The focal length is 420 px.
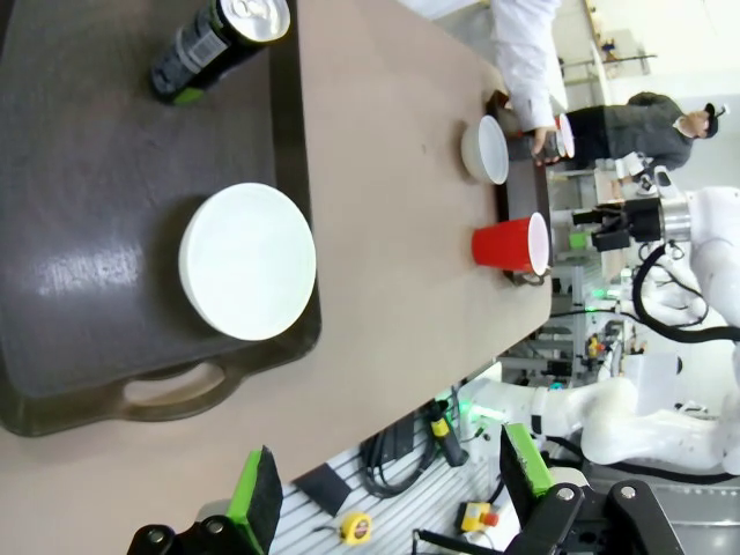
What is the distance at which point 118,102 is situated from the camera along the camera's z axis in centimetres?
25.0

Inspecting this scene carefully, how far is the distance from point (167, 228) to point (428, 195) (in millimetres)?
381

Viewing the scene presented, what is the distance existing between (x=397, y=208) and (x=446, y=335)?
0.211m

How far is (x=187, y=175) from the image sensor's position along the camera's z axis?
300 millimetres

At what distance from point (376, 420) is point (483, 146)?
1.505 feet

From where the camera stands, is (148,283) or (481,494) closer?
(148,283)

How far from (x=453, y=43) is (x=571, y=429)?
823 millimetres

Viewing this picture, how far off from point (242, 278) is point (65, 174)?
149mm

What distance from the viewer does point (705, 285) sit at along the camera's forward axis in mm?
506

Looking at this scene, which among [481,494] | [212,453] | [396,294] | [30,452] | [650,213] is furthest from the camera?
[481,494]

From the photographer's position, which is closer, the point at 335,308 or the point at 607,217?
the point at 335,308

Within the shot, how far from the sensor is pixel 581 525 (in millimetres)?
80

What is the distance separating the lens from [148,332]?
27.7 cm

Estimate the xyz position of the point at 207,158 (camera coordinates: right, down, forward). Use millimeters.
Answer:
(-132, -102, 314)

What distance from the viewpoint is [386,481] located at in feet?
2.405

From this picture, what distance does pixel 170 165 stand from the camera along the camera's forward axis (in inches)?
11.34

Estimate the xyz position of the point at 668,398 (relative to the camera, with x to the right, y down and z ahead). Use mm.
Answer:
(1738, 664, 1938)

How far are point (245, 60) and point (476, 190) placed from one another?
1.759ft

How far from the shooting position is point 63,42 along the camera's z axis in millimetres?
206

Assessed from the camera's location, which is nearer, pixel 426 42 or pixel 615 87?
pixel 426 42

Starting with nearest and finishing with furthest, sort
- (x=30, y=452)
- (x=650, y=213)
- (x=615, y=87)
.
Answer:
(x=30, y=452) → (x=650, y=213) → (x=615, y=87)

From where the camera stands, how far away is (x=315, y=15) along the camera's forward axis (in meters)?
0.406

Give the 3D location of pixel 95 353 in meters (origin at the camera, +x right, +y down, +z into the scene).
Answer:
(-0.189, 0.048, 0.244)
